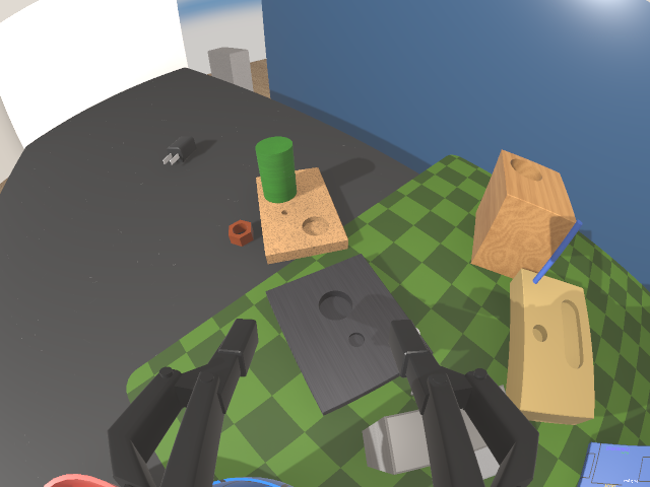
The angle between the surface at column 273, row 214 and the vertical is 90°.
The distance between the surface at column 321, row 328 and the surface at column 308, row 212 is 106 millimeters.
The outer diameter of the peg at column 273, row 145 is 31 millimeters.
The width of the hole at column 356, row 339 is 10 millimeters.
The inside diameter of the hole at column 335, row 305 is 22 millimeters.
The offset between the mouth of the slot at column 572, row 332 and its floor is 4 millimeters.
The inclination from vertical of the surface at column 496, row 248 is 0°.
